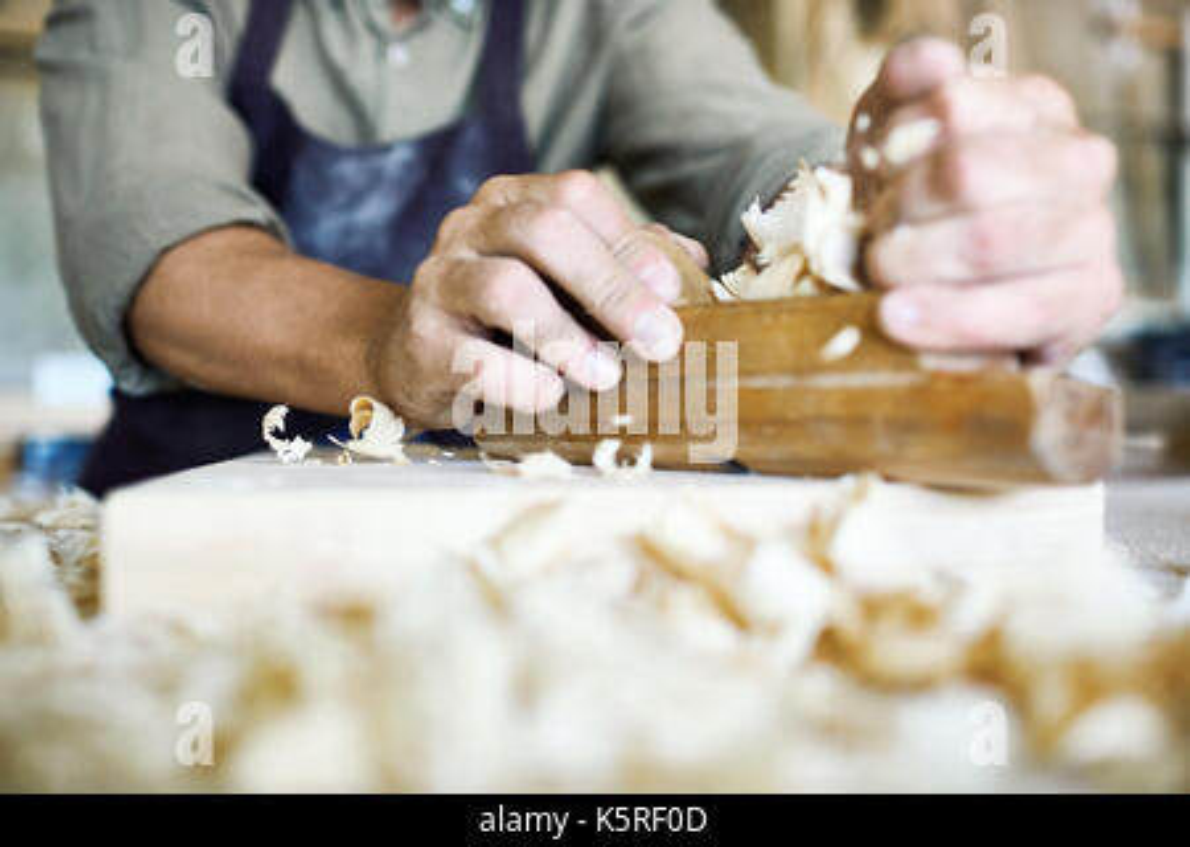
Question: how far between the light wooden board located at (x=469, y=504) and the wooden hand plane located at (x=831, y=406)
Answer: roughly 13.1 cm

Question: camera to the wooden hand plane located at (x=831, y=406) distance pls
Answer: roughly 49.1 cm

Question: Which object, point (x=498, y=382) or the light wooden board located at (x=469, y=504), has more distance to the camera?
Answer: point (x=498, y=382)

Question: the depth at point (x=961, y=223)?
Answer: roughly 48.0 cm

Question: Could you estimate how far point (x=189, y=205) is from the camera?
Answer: roughly 71.8 cm

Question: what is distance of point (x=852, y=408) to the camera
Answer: roughly 48.6 cm

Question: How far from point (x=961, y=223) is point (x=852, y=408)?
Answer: roughly 7.2 cm

